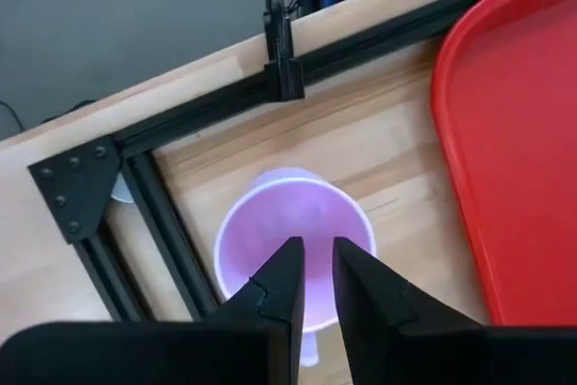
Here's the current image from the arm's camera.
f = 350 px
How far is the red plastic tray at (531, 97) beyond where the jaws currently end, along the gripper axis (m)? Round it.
0.18 m along the approach axis.
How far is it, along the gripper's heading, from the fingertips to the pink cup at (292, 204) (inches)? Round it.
Close to 6 in.
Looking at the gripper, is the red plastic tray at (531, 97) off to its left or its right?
The red plastic tray at (531, 97)? right.
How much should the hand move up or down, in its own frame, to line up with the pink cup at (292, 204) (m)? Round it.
The up/down offset of the pink cup at (292, 204) from the tool axis, in the gripper frame, is 0.04 m down.
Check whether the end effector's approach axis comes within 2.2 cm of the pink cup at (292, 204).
no
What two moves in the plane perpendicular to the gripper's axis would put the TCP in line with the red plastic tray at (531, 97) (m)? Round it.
The gripper should go 0.18 m right and 0.04 m up.
